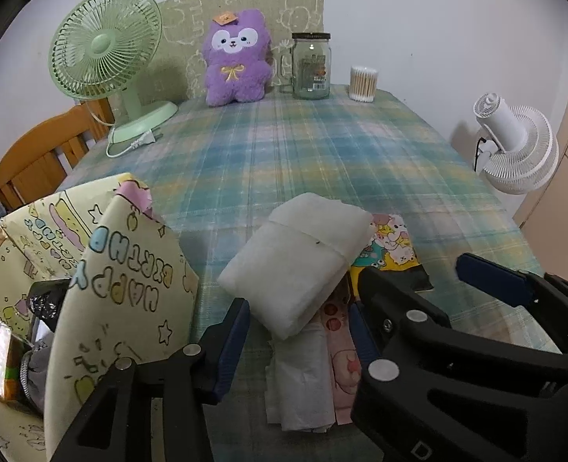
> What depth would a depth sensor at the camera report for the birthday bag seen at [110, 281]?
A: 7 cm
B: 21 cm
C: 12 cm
A: 7 cm
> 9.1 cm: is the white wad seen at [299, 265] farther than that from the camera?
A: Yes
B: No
A: Yes
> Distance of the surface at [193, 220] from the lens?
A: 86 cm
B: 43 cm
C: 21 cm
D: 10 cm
C: 21 cm
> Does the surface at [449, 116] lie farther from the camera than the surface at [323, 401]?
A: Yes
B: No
A: Yes
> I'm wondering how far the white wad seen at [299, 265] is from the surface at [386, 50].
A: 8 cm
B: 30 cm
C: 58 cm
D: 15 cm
C: 58 cm
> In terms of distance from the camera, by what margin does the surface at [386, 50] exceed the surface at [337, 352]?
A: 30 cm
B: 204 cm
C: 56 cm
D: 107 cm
A: 30 cm
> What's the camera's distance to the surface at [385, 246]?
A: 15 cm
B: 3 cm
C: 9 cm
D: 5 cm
A: 15 cm
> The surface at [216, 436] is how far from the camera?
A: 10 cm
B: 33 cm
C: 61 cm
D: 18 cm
A: 10 cm
